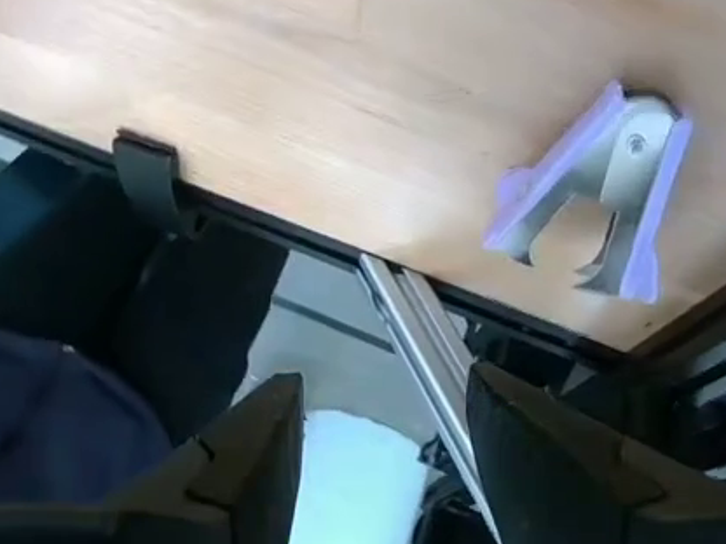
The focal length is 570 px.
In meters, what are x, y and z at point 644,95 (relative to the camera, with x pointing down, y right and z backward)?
(-0.043, 0.068, -0.143)

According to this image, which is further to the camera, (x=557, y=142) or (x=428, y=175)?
(x=428, y=175)

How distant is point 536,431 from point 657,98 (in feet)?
0.333

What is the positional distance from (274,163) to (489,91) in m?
0.088

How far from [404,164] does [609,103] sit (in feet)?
0.233

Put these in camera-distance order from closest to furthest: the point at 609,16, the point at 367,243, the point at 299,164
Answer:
the point at 609,16, the point at 299,164, the point at 367,243

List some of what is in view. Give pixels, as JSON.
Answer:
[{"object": "lilac staple remover", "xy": [595, 192]}]

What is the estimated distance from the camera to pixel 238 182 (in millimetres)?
230

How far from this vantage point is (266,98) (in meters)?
0.185

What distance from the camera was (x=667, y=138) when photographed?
0.144 metres

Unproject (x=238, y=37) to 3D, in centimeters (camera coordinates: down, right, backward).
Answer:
(-7.0, -3.7, -16.8)

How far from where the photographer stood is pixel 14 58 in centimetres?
20.7

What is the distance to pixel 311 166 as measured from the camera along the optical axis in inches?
8.20

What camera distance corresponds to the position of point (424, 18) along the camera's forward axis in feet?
0.472

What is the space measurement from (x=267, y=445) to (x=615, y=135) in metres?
0.120

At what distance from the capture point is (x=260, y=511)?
0.223 feet

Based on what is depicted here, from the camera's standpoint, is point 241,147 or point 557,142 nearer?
point 557,142

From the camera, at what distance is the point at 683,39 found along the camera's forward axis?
130mm
